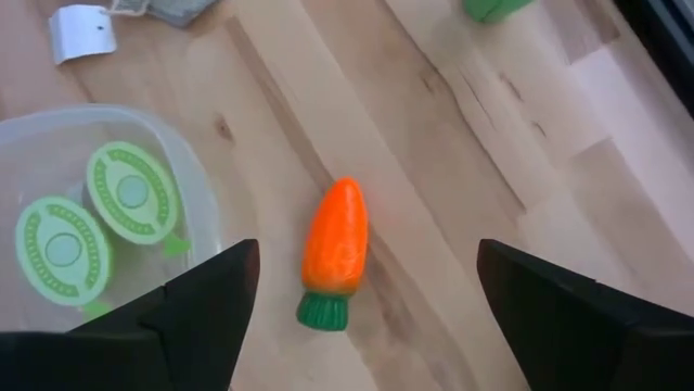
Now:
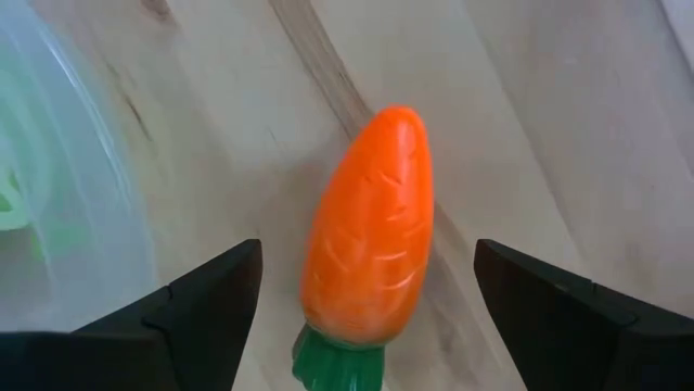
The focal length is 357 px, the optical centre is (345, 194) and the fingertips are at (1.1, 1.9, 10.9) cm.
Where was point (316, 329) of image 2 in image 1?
[311, 288]
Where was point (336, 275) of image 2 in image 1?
[318, 257]
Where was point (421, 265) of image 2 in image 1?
[361, 252]
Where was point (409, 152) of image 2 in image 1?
[352, 198]
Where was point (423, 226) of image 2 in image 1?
[361, 232]
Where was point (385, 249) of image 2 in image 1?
[341, 243]
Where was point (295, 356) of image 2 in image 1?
[299, 312]
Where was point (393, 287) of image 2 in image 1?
[345, 261]
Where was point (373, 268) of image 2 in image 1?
[336, 252]
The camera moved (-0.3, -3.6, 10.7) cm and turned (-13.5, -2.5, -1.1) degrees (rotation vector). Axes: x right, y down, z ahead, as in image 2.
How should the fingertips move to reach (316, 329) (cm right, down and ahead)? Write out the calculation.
In image 1: (311, 288)
Lens distortion: small
With the camera's turn undone = (311, 288) rotated by (13.5, 2.5, 1.1) degrees = (327, 201)
Shift in y = 201 − 329 = -128 px
Pixels from centre = 201 − 194 = 7 px
Depth = (focal length × move down − pixels from centre × move ahead) ÷ shift = (357 × (-3.6) − 7 × 10.7) ÷ (-128) = (-1285.2 − 74.9) ÷ (-128) = -1360.1 ÷ (-128) = 10.6 cm
Right of the camera = (x − centre x) × depth ÷ focal length = (316 − 345) × 10.6 ÷ 357 = -0.9 cm
Down from the camera = (y − centre y) × depth ÷ focal length = (329 − 194) × 10.6 ÷ 357 = 4.0 cm
From the fingertips = (right, down, depth) − fingertips = (-0.9, 4.0, 10.6) − (1.1, 1.9, 10.9) = (-2.0, 2.1, -0.3) cm
Between the fingers? no
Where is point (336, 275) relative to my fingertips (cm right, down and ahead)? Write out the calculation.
In image 1: (318, 257)
Lens distortion: small
With the camera's turn undone = (318, 257) rotated by (13.5, 2.5, 1.1) degrees = (334, 172)
Shift in y = 172 − 275 = -103 px
Pixels from centre = 172 − 194 = -22 px
Depth = (focal length × move down − pixels from centre × move ahead) ÷ shift = (357 × (-3.6) − (-22) × 10.7) ÷ (-103) = (-1285.2 − (-235.4)) ÷ (-103) = -1049.8 ÷ (-103) = 10.2 cm
Right of the camera = (x − centre x) × depth ÷ focal length = (336 − 345) × 10.2 ÷ 357 = -0.3 cm
Down from the camera = (y − centre y) × depth ÷ focal length = (275 − 194) × 10.2 ÷ 357 = 2.3 cm
From the fingertips = (right, down, depth) − fingertips = (-0.3, 2.3, 10.2) − (1.1, 1.9, 10.9) = (-1.4, 0.4, -0.7) cm
Between the fingers? yes
